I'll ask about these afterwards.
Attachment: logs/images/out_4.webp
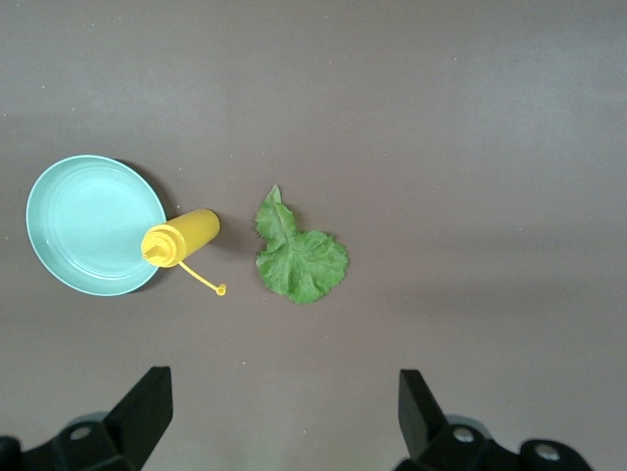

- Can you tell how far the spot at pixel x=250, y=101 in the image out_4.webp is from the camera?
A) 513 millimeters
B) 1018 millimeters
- A
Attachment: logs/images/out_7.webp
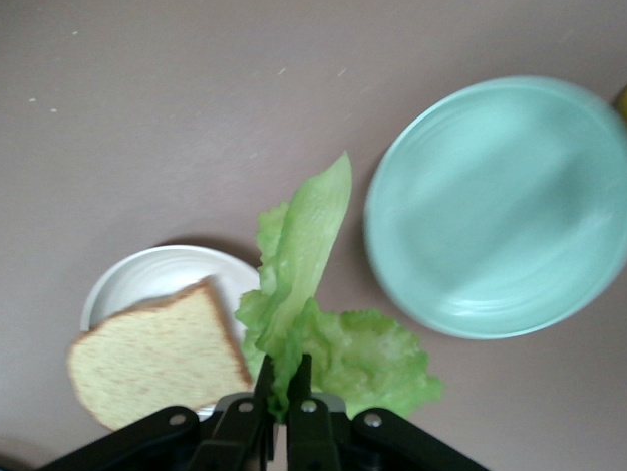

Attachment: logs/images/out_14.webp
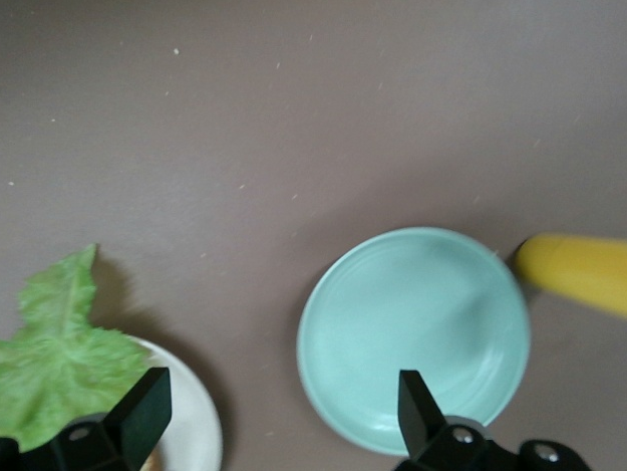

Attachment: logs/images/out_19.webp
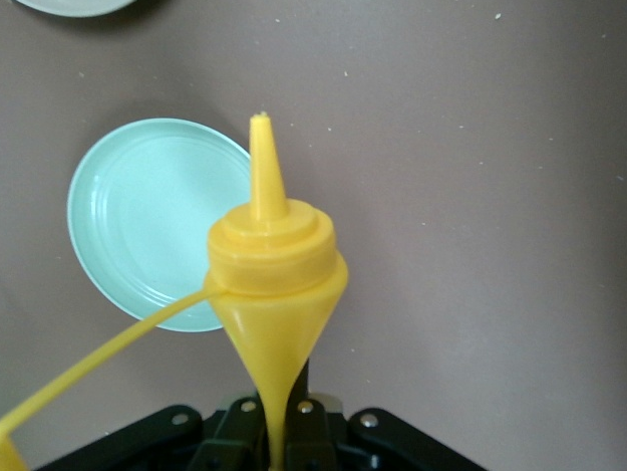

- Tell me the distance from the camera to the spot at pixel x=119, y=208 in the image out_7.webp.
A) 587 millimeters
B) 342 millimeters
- B
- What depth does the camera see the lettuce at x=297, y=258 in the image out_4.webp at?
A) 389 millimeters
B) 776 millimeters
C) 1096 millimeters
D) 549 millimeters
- D
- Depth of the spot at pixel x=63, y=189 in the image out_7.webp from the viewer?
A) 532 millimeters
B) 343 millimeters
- B
